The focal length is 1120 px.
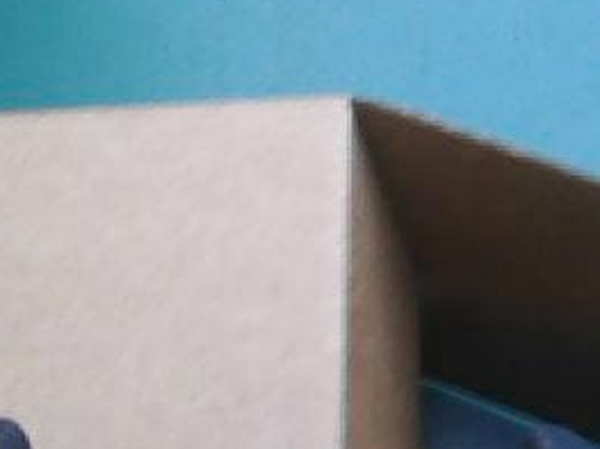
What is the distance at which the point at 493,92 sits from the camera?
457 millimetres

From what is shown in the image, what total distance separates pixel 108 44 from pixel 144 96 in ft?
0.108

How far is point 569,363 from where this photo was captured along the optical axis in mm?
353

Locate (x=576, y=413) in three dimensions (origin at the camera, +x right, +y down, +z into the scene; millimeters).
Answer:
(92, 63, 383)

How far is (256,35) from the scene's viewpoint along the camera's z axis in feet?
1.575

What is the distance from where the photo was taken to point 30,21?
496 mm

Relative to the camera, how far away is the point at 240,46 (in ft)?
1.571

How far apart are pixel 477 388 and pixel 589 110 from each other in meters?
0.123

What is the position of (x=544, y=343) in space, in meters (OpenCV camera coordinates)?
(0.075, 0.036, 0.349)

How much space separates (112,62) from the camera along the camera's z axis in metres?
0.482

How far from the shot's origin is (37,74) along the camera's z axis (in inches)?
19.07

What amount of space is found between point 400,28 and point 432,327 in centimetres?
15.1

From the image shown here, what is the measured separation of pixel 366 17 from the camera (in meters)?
0.478

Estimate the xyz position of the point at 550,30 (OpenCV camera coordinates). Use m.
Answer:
(0.103, -0.080, 0.465)

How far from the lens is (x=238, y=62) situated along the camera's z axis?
47.6 cm
